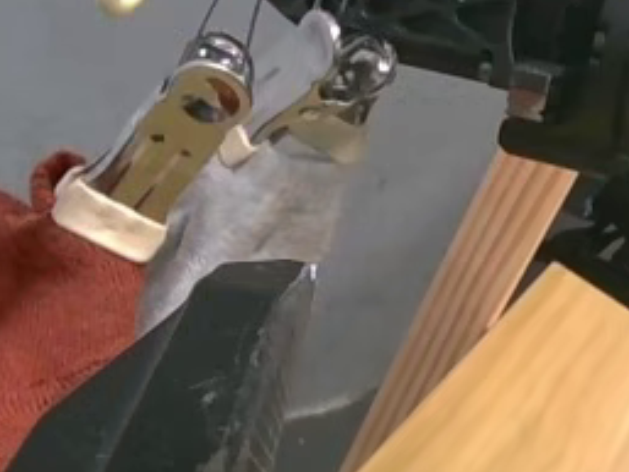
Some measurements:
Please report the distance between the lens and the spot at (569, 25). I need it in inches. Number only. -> 7.6
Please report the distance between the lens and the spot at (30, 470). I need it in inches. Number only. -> 2.7
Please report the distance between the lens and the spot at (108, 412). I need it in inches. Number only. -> 2.8
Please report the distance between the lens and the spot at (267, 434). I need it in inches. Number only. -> 3.1
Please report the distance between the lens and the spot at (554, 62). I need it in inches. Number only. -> 7.8
